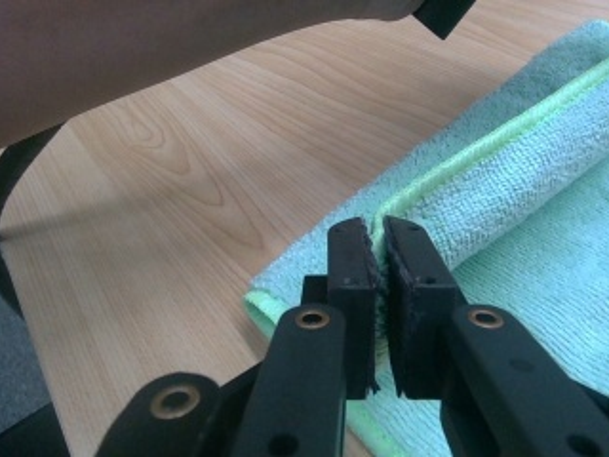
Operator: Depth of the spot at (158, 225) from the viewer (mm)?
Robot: 218 mm or so.
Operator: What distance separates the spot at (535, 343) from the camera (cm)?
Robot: 6.1 cm from the camera.
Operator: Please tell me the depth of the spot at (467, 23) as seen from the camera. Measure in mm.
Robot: Somewhere near 300 mm.
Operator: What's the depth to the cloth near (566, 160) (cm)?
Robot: Approximately 14.5 cm.
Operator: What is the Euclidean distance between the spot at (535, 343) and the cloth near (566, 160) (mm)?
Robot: My estimate is 112 mm.
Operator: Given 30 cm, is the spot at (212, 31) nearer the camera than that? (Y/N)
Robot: Y
